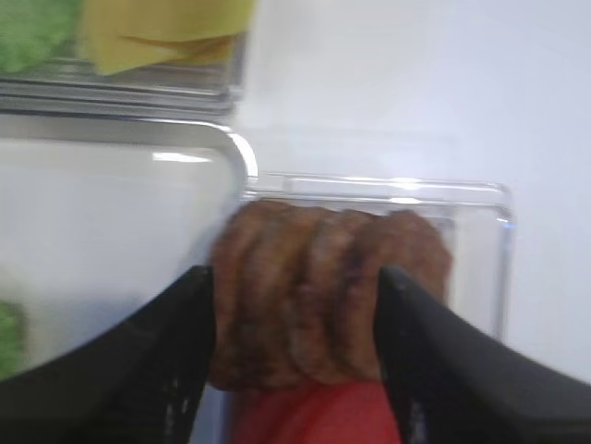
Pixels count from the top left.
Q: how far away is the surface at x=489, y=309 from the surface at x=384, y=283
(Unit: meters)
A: Between the surface at x=384, y=283 and the surface at x=489, y=309, the distance is 0.195 meters.
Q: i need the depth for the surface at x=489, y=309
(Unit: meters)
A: The surface at x=489, y=309 is at a depth of 0.274 meters.
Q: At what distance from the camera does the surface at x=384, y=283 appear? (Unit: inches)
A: The estimated depth of the surface at x=384, y=283 from the camera is 4.3 inches.
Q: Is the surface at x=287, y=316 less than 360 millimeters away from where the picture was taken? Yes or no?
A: Yes
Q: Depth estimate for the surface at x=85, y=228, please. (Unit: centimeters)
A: Along the camera's viewing axis, the surface at x=85, y=228 is 25.5 centimeters out.
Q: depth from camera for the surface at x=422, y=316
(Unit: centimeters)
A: Seen from the camera, the surface at x=422, y=316 lies at a depth of 9.0 centimeters.
